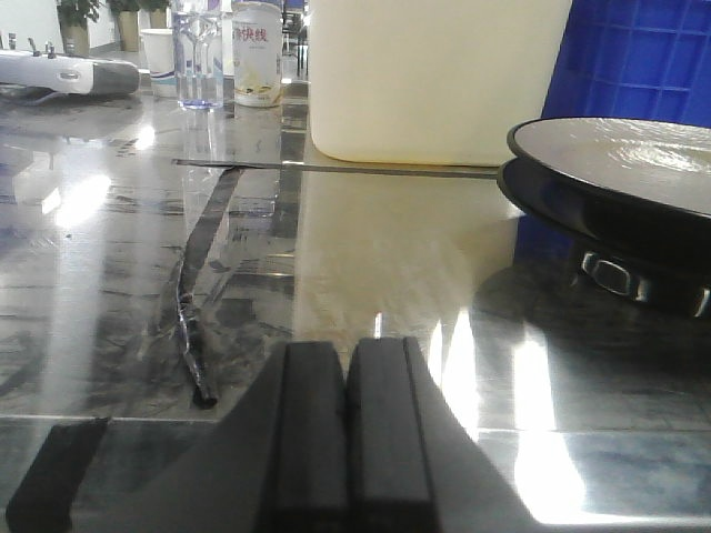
Input: Say whether the disk seen at [623, 161] sits closer to the lens than pixel [487, 449] does.
Output: nope
Input: Say whether pixel [184, 418] sits closer to the lens than pixel [600, 263] does.
Output: yep
Input: Say whether pixel [442, 426] sits closer to the lens than pixel [597, 376] does.
Output: yep
Input: What's the depth of pixel [612, 22] in this frame?
Output: That's 483 mm.
Input: Between pixel [487, 449] and pixel [600, 263], what's the distance?
Output: Just about 155 mm.
